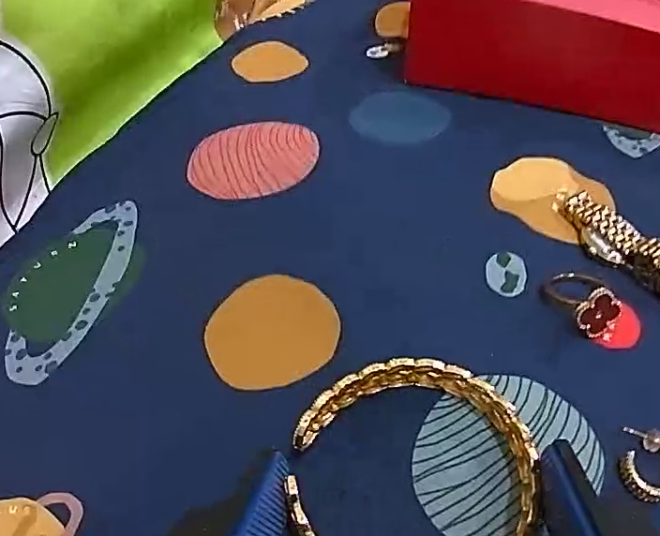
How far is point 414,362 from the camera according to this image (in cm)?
13.8

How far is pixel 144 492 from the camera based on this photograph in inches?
4.74

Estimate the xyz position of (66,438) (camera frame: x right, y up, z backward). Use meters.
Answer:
(-0.067, -0.041, -0.130)

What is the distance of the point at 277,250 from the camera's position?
0.172 meters

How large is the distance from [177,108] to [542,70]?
154mm

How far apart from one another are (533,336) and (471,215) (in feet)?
0.166

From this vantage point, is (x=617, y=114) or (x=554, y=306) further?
(x=617, y=114)

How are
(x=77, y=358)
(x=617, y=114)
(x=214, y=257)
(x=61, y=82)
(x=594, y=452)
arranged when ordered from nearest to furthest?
1. (x=594, y=452)
2. (x=77, y=358)
3. (x=214, y=257)
4. (x=61, y=82)
5. (x=617, y=114)

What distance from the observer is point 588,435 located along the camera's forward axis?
0.128 meters

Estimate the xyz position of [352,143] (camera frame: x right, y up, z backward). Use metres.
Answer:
(0.008, 0.046, -0.211)

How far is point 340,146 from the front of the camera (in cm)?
21.0

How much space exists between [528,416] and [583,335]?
0.033m

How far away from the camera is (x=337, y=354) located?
14.6 cm

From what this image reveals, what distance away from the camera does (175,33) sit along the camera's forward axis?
0.258m

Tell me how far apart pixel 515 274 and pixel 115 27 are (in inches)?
7.22

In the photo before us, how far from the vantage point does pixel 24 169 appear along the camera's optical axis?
20.0cm

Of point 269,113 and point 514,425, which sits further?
point 269,113

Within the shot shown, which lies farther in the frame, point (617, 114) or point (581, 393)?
point (617, 114)

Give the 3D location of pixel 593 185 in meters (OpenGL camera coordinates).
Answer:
(0.096, 0.032, -0.195)

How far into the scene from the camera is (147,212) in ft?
0.614

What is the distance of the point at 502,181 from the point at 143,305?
0.126 meters

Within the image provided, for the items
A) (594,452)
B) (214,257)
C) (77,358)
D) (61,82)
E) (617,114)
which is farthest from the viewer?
(617,114)

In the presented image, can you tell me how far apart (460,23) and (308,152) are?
0.083 m
